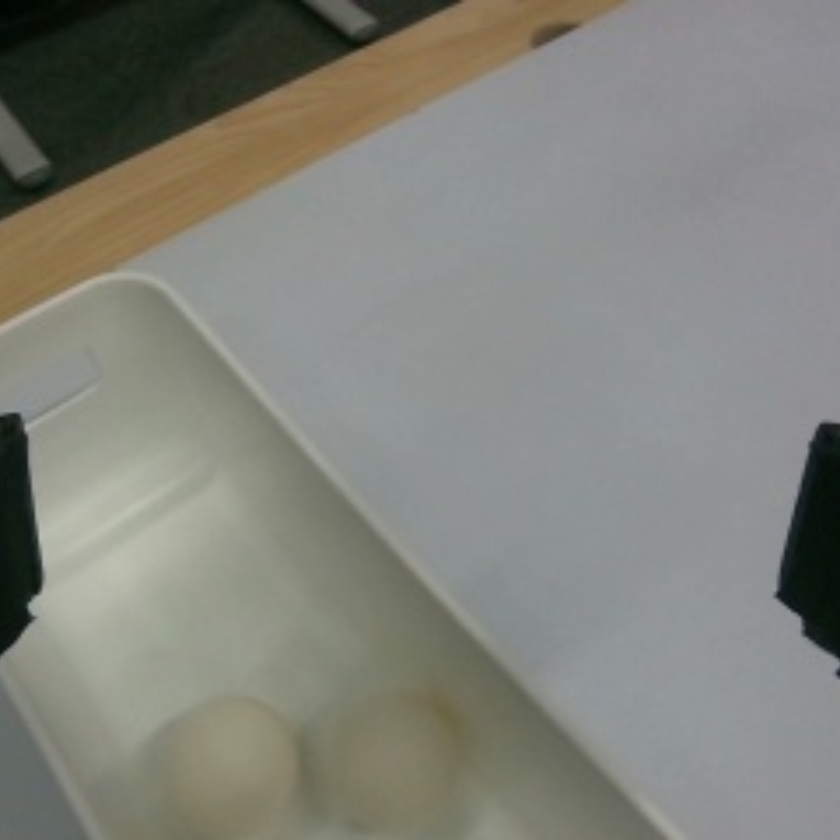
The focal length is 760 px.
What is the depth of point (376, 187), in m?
0.411
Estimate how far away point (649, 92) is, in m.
0.450
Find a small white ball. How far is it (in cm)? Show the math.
Location: (232, 743)
Edge pixels: (166, 768), (295, 768)
Span in the image = 295 - 166 = 129 px
Actual span ≈ 4.3 cm
Depth = focal length × actual span / span in the image = 760 × 4.3 / 129 = 25.3 cm
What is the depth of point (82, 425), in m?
0.279
